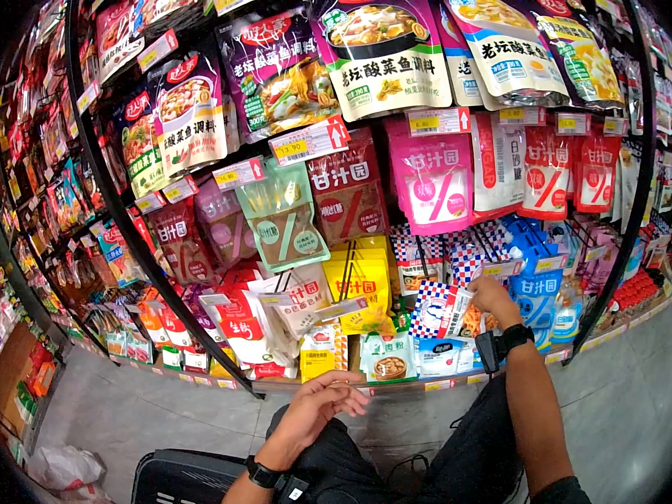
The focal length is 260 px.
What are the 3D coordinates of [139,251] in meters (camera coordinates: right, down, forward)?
(-0.468, -0.003, 0.484)

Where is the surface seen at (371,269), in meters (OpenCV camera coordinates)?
(0.087, 0.042, 0.627)

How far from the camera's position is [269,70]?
0.35 metres

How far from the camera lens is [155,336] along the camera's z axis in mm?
779

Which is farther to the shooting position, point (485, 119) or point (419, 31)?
point (485, 119)

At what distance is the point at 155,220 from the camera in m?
0.53

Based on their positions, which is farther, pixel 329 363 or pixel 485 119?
pixel 329 363

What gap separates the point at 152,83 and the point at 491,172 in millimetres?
714

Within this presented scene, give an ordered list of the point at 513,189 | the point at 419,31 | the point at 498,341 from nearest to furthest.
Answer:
the point at 419,31 → the point at 498,341 → the point at 513,189

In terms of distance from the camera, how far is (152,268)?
510 mm

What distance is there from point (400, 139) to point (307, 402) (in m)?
0.45

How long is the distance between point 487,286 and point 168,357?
117.0 cm

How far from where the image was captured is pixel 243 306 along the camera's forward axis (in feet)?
2.17

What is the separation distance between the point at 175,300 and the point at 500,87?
30.55 inches

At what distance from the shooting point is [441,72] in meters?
0.27

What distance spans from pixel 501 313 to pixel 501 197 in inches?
8.81

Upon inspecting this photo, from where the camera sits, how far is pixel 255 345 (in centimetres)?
68.9

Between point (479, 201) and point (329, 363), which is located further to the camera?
point (329, 363)

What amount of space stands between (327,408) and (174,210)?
0.52 metres

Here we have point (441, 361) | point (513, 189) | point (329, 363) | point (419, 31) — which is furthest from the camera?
point (329, 363)

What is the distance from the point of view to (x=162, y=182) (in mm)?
448

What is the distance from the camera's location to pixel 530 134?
0.38 m

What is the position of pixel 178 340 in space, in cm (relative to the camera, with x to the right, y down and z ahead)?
(-55.6, 30.9, 74.7)
